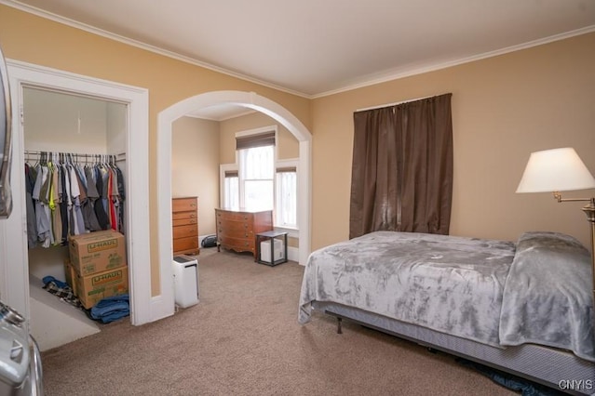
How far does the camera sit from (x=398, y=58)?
10.7ft

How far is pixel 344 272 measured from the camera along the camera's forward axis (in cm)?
244

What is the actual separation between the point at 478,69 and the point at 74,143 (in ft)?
16.3

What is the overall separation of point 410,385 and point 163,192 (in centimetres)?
265

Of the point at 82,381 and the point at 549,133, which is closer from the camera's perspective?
the point at 82,381

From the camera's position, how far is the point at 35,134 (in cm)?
353

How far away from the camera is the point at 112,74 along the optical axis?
2605mm

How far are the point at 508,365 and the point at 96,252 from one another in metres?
3.68

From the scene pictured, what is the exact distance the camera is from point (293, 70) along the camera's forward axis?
3550 millimetres

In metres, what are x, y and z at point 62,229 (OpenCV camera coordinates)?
(-2.58, 0.34, 3.24)

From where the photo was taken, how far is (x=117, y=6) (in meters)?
2.23

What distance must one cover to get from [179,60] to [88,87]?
94cm

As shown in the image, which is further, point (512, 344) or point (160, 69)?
point (160, 69)

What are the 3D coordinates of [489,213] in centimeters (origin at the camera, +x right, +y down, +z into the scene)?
(208, 17, 319)

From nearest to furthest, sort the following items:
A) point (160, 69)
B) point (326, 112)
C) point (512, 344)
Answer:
point (512, 344) < point (160, 69) < point (326, 112)

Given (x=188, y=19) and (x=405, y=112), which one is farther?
(x=405, y=112)

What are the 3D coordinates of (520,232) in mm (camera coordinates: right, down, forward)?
(2288, 357, 3014)

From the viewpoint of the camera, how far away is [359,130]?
406cm

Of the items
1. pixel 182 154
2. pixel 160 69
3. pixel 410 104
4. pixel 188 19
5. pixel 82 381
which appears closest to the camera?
pixel 82 381

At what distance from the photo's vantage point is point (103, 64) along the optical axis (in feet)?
8.42

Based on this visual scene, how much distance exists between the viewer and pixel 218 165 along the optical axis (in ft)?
21.2

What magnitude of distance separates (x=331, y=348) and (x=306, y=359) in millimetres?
243

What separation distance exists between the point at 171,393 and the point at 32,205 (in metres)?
2.52
